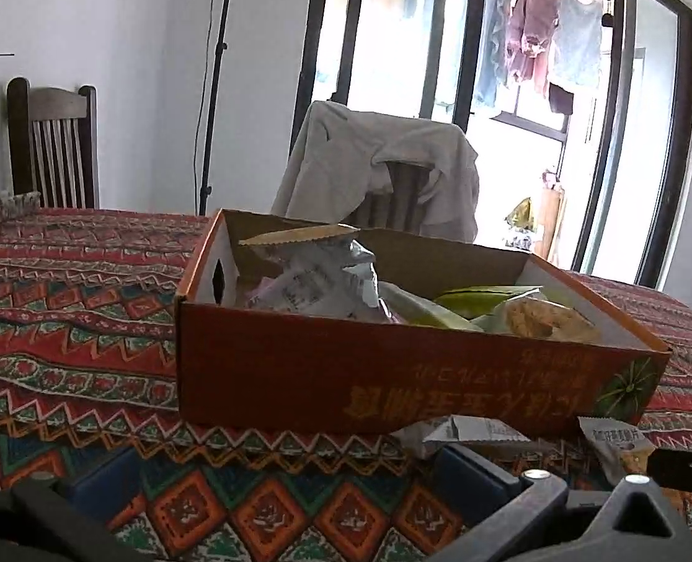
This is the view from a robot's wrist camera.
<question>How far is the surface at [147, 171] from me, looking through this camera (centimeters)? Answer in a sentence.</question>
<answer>The surface at [147, 171] has a depth from the camera of 170.4 centimeters.</answer>
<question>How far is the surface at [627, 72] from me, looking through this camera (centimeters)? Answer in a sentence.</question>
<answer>The surface at [627, 72] has a depth from the camera of 204.4 centimeters.</answer>
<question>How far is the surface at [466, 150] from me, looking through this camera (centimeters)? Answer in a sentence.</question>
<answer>The surface at [466, 150] has a depth from the camera of 120.2 centimeters.</answer>
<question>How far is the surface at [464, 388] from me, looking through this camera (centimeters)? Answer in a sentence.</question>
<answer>The surface at [464, 388] has a depth from the camera of 24.0 centimeters.</answer>
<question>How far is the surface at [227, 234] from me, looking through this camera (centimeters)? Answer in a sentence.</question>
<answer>The surface at [227, 234] has a depth from the camera of 40.8 centimeters.</answer>
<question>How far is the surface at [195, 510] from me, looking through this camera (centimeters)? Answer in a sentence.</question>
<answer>The surface at [195, 510] has a depth from the camera of 17.0 centimeters.</answer>
